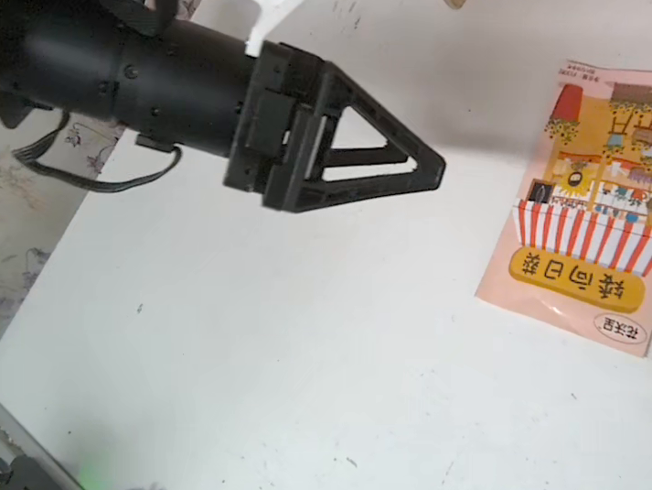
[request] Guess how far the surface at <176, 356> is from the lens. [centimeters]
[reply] Approximately 56.4cm.
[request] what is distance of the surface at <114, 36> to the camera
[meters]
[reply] Roughly 0.288m.
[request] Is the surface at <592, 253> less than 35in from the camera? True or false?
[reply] true
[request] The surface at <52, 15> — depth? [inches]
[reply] I'd estimate 11.0in.
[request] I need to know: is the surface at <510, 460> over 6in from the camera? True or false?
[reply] true
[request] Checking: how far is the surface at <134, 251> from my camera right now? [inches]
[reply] It's roughly 26.2in from the lens.
